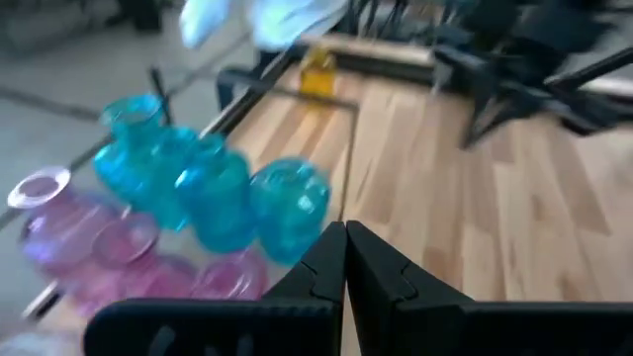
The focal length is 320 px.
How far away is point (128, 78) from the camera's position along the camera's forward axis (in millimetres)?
2392

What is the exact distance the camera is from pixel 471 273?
1.148 ft

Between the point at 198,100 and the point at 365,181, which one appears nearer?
the point at 365,181

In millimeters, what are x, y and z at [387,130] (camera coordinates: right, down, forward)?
(114, -85, 535)

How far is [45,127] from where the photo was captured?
77.39 inches

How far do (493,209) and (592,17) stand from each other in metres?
0.233

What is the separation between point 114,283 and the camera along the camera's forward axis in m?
0.218

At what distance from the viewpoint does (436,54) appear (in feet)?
1.206

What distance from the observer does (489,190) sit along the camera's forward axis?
439 millimetres

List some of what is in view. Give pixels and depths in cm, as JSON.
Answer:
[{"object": "teal vases", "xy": [198, 188], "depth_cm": 25.3}]

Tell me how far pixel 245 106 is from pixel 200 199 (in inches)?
13.19

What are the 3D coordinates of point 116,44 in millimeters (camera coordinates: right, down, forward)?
(-1793, -1204, 2810)

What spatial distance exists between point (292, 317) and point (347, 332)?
0.298 m

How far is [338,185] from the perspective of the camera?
0.442 m

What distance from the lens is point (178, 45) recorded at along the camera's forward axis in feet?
9.220

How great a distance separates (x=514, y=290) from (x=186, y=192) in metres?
0.342

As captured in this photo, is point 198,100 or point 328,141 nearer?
point 328,141
